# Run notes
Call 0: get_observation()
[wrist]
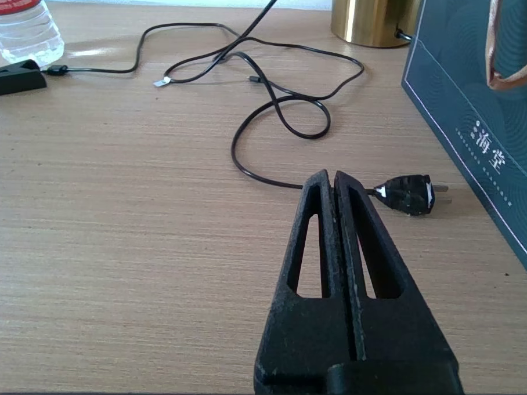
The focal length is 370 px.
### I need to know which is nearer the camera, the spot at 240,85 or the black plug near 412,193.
The black plug near 412,193, I think.

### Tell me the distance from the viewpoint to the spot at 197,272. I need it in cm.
The depth is 26.7 centimeters.

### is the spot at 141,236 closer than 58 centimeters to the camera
yes

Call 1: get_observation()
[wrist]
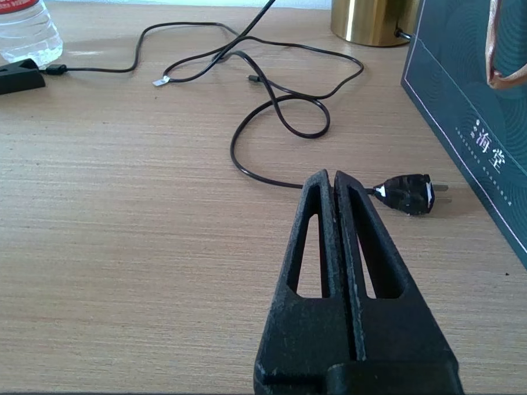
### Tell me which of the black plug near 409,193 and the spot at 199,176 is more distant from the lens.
That's the spot at 199,176.

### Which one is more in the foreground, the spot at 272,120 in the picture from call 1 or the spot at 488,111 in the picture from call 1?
The spot at 488,111 in the picture from call 1.

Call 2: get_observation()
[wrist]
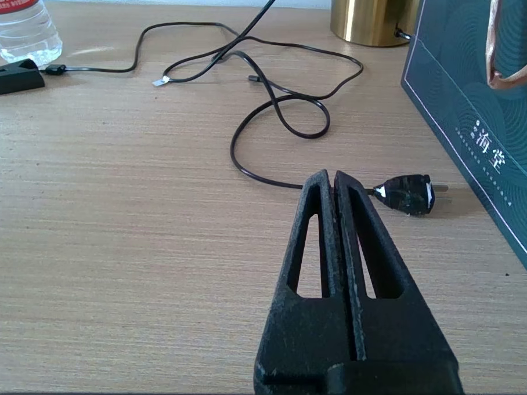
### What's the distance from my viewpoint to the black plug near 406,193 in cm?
Somewhere near 28.0 centimeters.

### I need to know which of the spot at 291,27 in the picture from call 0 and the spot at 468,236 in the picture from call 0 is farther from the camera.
I think the spot at 291,27 in the picture from call 0.

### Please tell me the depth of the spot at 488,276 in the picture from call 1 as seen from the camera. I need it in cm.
25.1 centimeters from the camera.

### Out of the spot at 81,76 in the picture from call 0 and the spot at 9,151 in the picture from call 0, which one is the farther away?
That's the spot at 81,76 in the picture from call 0.

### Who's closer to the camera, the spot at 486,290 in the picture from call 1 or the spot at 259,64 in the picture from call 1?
Pretty sure it's the spot at 486,290 in the picture from call 1.

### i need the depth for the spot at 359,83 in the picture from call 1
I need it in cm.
I'd estimate 41.7 centimeters.

